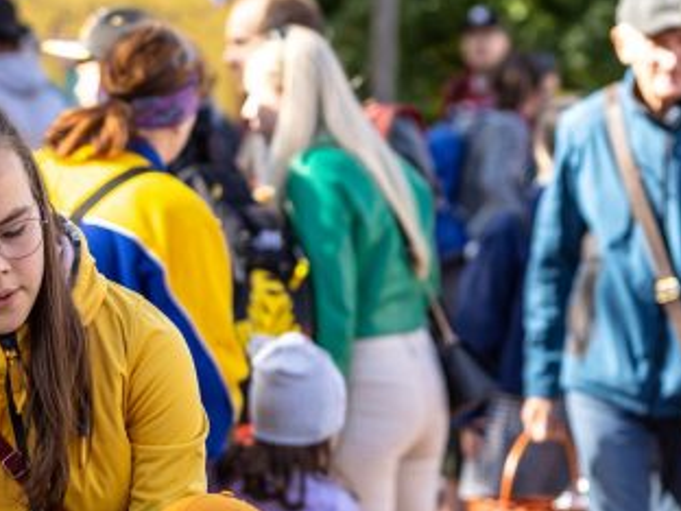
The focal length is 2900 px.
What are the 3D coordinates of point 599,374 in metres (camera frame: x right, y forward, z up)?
(0.73, 8.21, -0.34)

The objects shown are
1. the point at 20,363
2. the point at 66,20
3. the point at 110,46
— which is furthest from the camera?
the point at 66,20

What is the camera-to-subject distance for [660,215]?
26.9 ft

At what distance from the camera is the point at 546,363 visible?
8431 millimetres

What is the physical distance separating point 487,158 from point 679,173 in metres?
4.81

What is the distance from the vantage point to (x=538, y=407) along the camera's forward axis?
8.48m

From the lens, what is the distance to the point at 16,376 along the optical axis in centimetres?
443

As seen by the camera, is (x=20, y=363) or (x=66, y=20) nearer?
(x=20, y=363)

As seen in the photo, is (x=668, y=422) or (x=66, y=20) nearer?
(x=668, y=422)

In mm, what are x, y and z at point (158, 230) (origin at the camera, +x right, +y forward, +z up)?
(-404, 6465, 55)

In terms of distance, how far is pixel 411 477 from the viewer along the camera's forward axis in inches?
323

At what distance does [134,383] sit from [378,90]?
1204 centimetres

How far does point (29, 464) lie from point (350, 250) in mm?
3354

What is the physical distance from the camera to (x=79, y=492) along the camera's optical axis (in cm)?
451

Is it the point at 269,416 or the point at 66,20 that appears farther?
the point at 66,20

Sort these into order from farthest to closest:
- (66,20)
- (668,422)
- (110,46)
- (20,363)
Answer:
(66,20) > (668,422) > (110,46) > (20,363)

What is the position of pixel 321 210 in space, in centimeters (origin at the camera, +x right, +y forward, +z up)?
(-5, 760, 12)

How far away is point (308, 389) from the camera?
708 centimetres

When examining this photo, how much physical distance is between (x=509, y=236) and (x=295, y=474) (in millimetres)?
3869

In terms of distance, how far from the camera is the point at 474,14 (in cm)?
1460

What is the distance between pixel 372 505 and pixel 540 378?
0.75 m

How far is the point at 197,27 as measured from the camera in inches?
690

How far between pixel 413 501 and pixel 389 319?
599 millimetres
